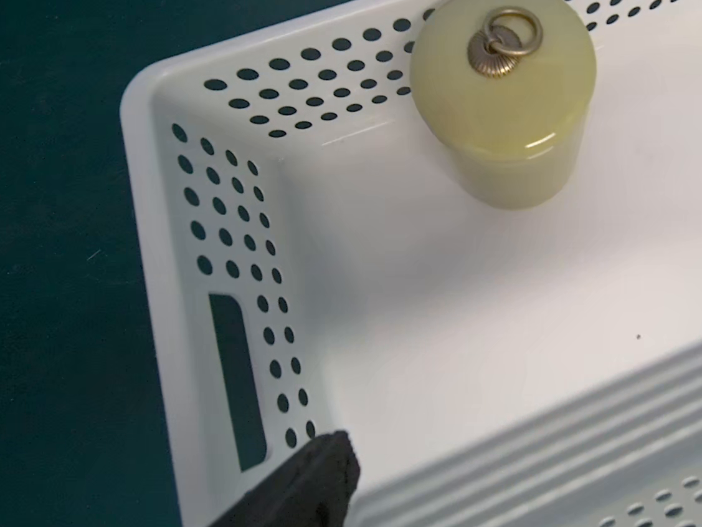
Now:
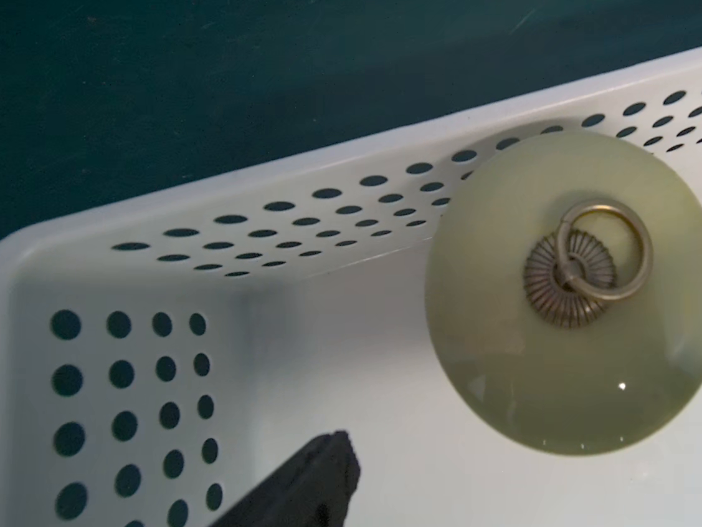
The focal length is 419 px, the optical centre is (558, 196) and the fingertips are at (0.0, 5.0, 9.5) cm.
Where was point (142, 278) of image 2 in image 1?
[220, 120]
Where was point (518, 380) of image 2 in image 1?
[471, 112]
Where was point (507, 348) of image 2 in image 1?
[464, 94]
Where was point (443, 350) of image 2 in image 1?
[428, 107]
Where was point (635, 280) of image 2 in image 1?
[532, 44]
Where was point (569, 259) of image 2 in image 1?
[494, 39]
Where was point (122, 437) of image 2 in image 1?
[225, 242]
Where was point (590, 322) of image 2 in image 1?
[509, 73]
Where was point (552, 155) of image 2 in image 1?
out of view
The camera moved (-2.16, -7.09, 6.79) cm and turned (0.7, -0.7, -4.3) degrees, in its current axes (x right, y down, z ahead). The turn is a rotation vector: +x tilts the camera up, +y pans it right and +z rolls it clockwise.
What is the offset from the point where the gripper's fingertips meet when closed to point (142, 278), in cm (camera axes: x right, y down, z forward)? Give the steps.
In image 1: (220, 120)
Lens distortion: small
Without the rotation = (220, 120) rotated by (-0.7, 0.7, 4.3) degrees = (236, 101)
Parallax in y = 101 - 278 = -177 px
Pixels from centre = 101 - 196 = -95 px
Depth = (focal length * move down - pixels from centre * move ahead) / parallax = (419 * (-7.09) - (-95) * 6.79) / (-177) = (-2970.71 - (-645.05)) / (-177) = -2325.66 / (-177) = 13.1 cm
Right of the camera ≈ -13.0 cm
Down from the camera ≈ 2.3 cm
From the fingertips = (right, down, depth) - fingertips = (-13.0, 2.3, 13.1) - (0.0, 5.0, 9.5) = (-13.0, -2.7, 3.6) cm
Between the fingers? no
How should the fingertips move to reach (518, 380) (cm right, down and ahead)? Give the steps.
In image 1: (471, 112)
Lens distortion: small, but non-square pixels can throw off triangulation
Estimated depth ≈ 9.5 cm
Right of the camera ≈ -0.9 cm
Down from the camera ≈ 3.9 cm
From the fingertips = (right, down, depth) - fingertips = (-0.9, 3.9, 9.5) - (0.0, 5.0, 9.5) = (-0.9, -1.1, 0.0) cm
Between the fingers? maybe
